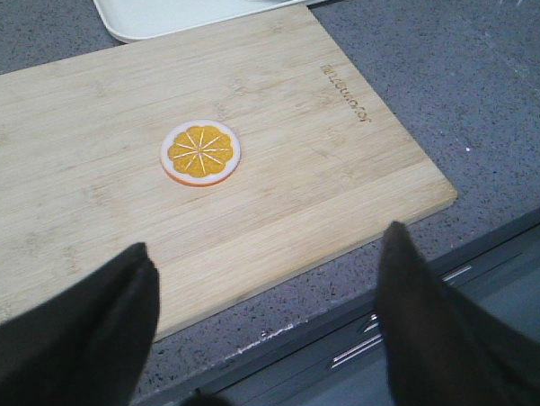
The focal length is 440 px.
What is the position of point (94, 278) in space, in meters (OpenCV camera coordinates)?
(-0.035, 0.015, 0.091)

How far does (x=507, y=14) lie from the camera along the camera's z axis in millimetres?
440

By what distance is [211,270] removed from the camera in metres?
0.276

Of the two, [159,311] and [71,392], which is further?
[159,311]

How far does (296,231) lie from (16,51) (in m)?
0.289

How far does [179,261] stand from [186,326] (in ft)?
0.126

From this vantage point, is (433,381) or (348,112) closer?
(433,381)

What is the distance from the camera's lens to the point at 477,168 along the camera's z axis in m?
0.342

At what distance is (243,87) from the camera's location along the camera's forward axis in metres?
0.356

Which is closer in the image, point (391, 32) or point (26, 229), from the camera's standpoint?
point (26, 229)

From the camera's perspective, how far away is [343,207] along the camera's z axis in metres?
0.306

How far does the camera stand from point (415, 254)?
103mm

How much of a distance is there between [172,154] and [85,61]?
120 millimetres

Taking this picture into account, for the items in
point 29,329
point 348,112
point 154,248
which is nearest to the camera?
point 29,329

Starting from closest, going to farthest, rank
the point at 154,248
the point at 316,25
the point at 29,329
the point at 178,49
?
the point at 29,329 → the point at 154,248 → the point at 178,49 → the point at 316,25

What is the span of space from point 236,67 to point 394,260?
29.7 centimetres

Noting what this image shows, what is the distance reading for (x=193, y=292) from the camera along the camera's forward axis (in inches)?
10.56

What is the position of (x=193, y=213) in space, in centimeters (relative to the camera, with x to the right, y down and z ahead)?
(-5.1, 0.7, 29.4)

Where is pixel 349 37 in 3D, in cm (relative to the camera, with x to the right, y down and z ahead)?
(7.6, -15.8, 41.3)

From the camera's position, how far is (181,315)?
0.261m

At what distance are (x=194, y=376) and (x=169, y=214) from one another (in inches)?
3.92

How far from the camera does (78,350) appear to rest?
78 mm

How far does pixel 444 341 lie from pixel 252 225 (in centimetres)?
21.3
